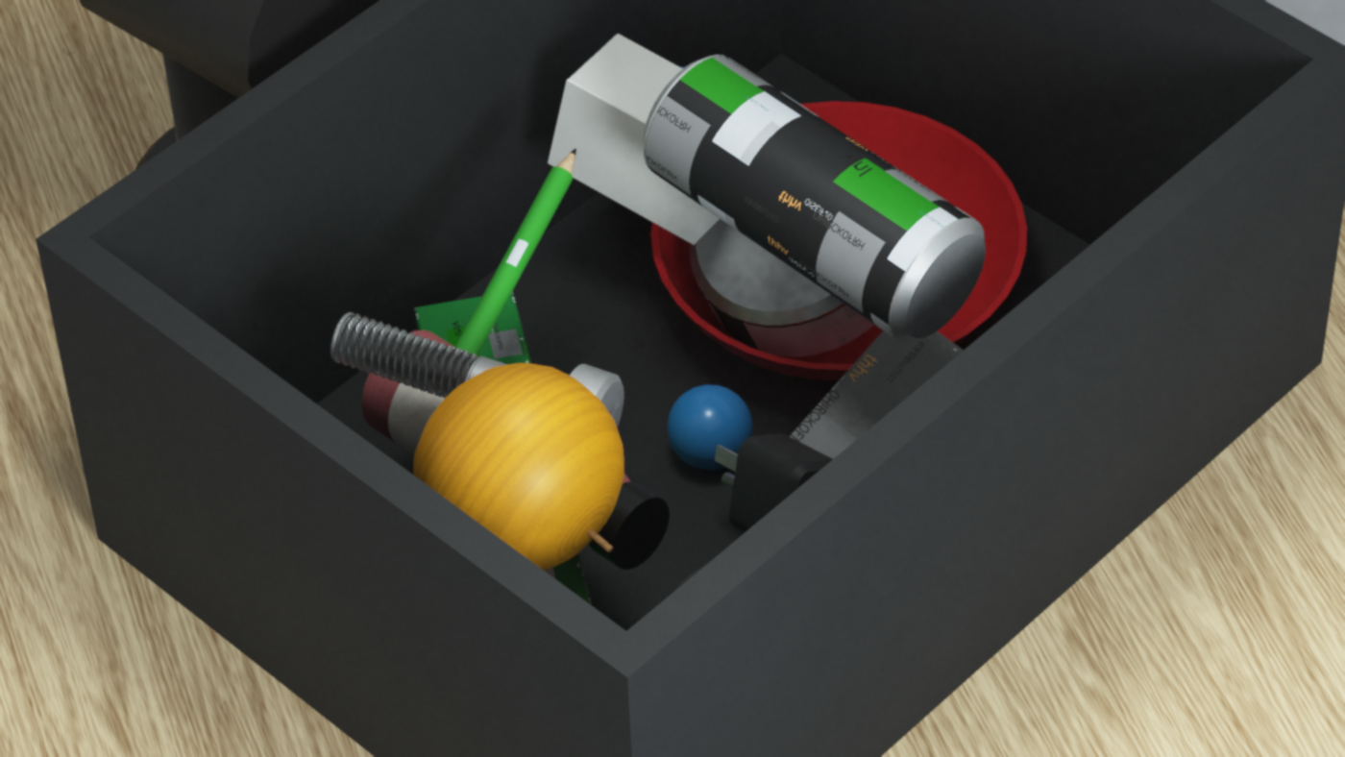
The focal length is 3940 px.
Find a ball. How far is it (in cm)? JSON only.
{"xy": [708, 425], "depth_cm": 154.9}
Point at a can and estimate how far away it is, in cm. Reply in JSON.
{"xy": [814, 198], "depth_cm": 146.1}
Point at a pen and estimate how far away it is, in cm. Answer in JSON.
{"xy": [517, 256], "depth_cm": 150.2}
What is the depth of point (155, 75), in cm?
174.1
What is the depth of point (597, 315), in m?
1.632
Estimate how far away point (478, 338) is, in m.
1.486
